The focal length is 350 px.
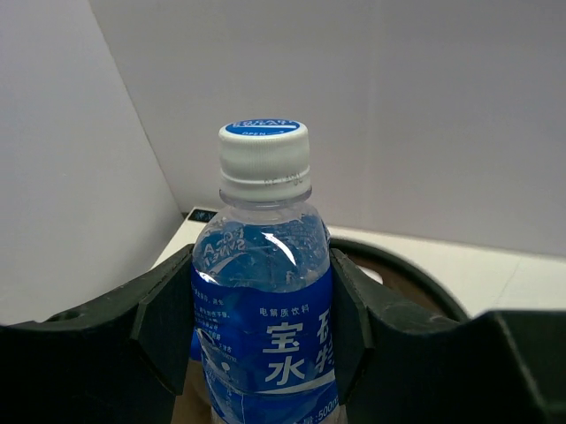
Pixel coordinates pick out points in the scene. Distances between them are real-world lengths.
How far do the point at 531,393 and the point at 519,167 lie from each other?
1.606 feet

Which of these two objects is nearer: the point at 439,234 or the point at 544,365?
the point at 544,365

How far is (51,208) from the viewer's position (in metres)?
0.452

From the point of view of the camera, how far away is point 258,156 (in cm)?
10.7

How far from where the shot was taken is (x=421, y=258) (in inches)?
20.94

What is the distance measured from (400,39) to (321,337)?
0.369 m

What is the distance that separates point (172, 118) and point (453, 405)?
0.575 meters

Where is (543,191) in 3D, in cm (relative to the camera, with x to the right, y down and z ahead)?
(34.2, -3.1, 43.9)

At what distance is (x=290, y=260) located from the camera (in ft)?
0.370

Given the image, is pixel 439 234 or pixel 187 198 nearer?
pixel 439 234

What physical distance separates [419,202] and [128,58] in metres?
0.478

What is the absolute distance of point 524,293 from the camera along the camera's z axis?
46.8 cm

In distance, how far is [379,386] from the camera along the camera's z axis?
0.233ft

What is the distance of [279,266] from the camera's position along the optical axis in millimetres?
111

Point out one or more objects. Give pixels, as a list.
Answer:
- clear plastic bottle (264,292)

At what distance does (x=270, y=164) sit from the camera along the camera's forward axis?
108 mm

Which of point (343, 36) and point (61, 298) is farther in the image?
point (61, 298)

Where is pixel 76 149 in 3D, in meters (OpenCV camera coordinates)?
(-0.276, -0.091, 0.475)
